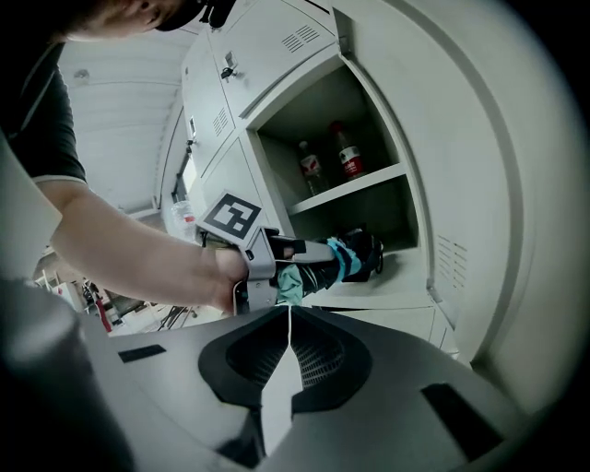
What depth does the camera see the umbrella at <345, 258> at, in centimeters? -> About 21.5 centimeters.
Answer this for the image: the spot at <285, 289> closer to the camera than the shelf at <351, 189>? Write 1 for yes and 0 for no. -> 1
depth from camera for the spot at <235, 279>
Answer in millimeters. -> The camera is 143 millimeters from the spot at <235, 279>.
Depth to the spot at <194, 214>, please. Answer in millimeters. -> About 1349 millimeters.
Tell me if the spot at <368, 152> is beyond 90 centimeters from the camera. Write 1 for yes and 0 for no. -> 0
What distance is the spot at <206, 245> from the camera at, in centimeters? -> It's roughly 16.1 centimeters from the lens.
